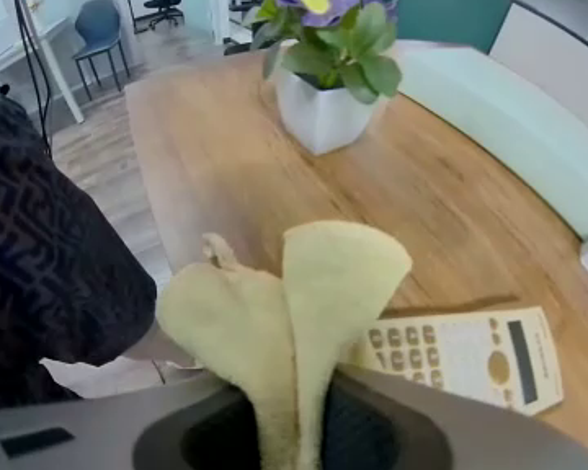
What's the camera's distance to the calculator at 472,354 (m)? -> 0.124 m
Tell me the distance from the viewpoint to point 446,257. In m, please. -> 0.163 m
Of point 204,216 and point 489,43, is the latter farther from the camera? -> yes
